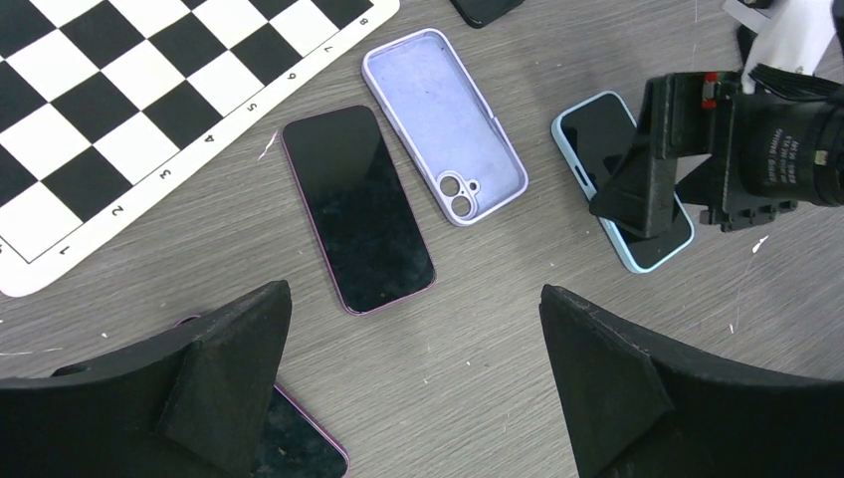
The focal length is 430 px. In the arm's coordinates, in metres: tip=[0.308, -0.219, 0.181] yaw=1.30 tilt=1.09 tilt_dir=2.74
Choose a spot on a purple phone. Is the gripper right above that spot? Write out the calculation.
Purple phone: at (300, 452)
Spot straight below the gripper: (362, 309)
Offset right in the image ≈ -0.038 m
Offset up in the image ≈ -0.092 m
Image right, in the arm's axes = (cos(yaw), sin(yaw)) = (cos(1.30), sin(1.30)) = (0.267, 0.964)
Image up, in the arm's axes = (-sin(yaw), cos(yaw)) = (-0.964, 0.267)
Move = offset right × image right + offset up × image up = -0.038 × (0.267, 0.964) + (-0.092) × (-0.964, 0.267) = (0.079, -0.061) m
New position = tip + move = (0.308, -0.219) + (0.079, -0.061) = (0.387, -0.280) m
Length of the move = √(0.079² + (-0.061)²) = 0.100 m
Lined up (within 0.02 m)? 0.100 ≥ 0.02, so no
